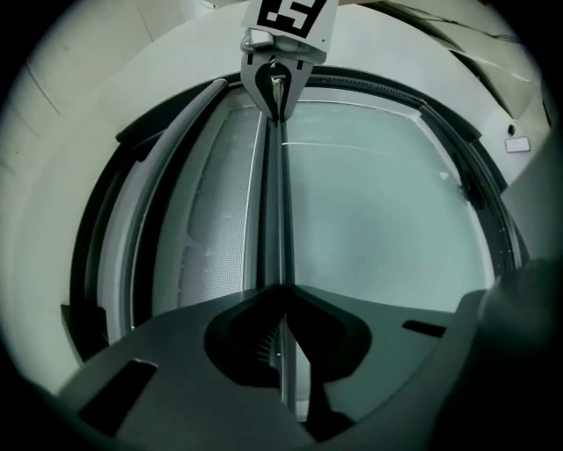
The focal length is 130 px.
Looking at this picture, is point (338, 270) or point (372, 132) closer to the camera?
point (338, 270)

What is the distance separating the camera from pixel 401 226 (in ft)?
0.578

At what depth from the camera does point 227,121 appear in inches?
13.18

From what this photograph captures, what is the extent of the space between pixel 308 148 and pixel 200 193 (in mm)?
240

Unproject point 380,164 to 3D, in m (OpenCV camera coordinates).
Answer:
(0.203, -0.124, 0.225)

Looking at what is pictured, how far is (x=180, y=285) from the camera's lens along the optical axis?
0.564 feet

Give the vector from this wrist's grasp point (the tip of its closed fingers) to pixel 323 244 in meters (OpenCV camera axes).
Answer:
(0.050, -0.025, 0.071)

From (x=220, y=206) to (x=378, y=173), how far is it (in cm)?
30.6

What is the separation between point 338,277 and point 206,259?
0.645 ft

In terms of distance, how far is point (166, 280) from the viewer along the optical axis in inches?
5.68

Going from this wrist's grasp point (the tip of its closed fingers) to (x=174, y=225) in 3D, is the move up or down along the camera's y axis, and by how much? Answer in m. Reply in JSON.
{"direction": "up", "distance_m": 0.051}

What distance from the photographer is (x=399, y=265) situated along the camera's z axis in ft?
0.512

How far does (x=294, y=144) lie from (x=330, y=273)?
0.845 ft

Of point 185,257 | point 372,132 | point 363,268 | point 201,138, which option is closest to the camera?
point 363,268

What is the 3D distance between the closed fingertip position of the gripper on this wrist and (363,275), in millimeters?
117

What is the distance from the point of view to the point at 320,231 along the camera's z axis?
18.9 cm

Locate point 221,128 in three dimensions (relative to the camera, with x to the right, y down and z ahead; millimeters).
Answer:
(-177, -279, 316)

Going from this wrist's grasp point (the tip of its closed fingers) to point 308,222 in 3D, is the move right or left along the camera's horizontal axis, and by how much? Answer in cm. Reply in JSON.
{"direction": "right", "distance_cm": 3.1}

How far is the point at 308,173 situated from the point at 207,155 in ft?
0.759

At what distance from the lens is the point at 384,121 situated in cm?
29.1

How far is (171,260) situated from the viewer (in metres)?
0.160

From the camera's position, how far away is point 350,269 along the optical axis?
165mm

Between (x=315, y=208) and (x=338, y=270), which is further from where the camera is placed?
(x=315, y=208)

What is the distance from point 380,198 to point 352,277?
14.3 centimetres

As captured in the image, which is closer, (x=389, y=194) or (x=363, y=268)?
(x=363, y=268)

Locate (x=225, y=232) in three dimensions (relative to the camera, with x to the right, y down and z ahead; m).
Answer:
(-0.091, 0.013, 0.202)

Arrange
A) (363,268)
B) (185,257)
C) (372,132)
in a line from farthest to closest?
(372,132)
(185,257)
(363,268)
